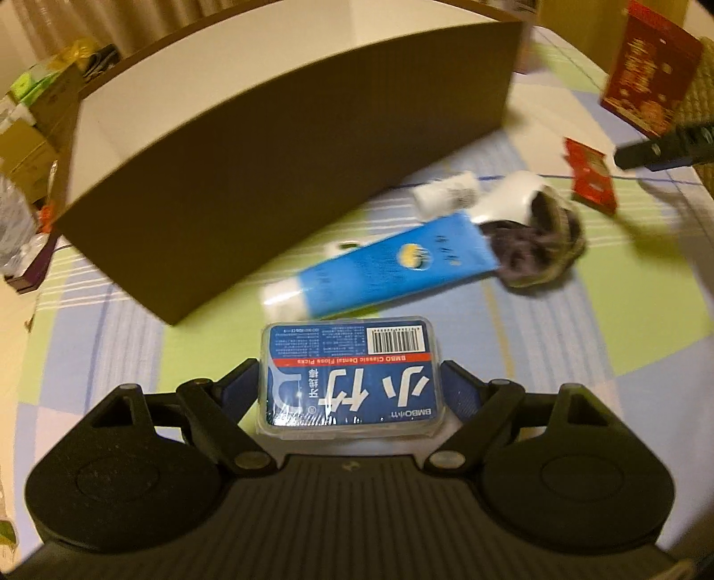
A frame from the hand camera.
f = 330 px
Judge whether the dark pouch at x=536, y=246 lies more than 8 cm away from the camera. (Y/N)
Y
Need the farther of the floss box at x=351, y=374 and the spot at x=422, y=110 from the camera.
spot at x=422, y=110
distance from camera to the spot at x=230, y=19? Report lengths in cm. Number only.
25.3
